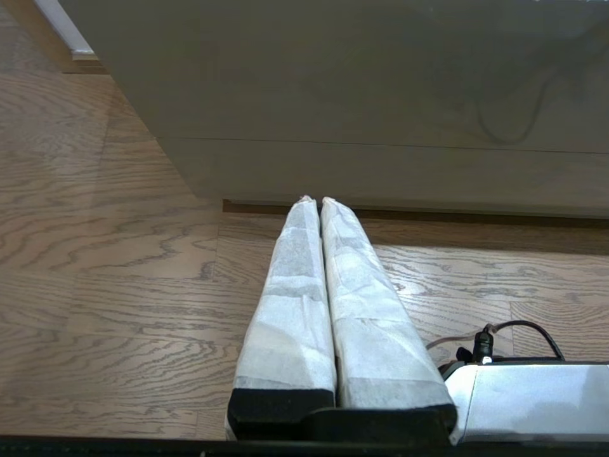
- The spot at (x=344, y=99) is it farther from camera than the spot at (x=151, y=411)? Answer yes or no.
- No
- Estimate depth: the spot at (x=45, y=148). I need it in centimetres. Round it.
- 98cm
- Let me know the depth of the spot at (x=118, y=287). I need it in centimetres. Round it.
- 88cm
- Please report the distance between the lens and the spot at (x=504, y=35). I need it in centimetres. Round it.
- 38cm
